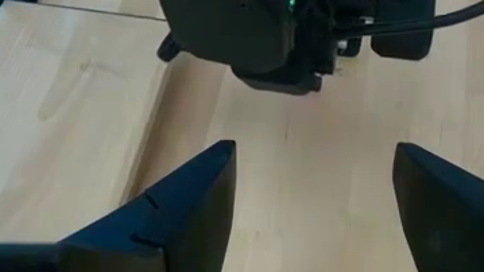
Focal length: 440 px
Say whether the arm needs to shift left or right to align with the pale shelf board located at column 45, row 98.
left
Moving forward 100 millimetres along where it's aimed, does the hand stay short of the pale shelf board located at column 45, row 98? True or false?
true
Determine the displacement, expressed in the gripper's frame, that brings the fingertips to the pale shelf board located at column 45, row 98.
223 millimetres left / 89 millimetres down / 272 millimetres forward
